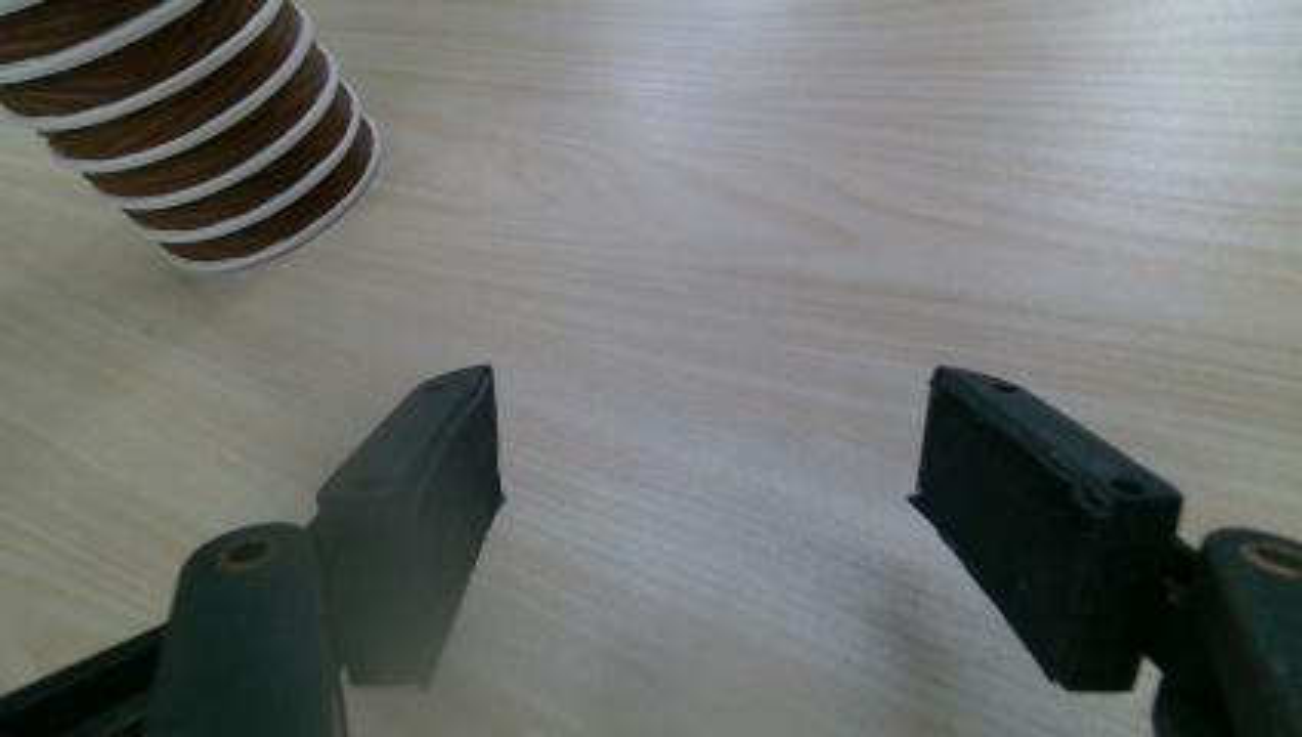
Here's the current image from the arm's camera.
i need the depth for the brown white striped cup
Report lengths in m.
From the viewpoint of this photo, the brown white striped cup is 0.191 metres away.
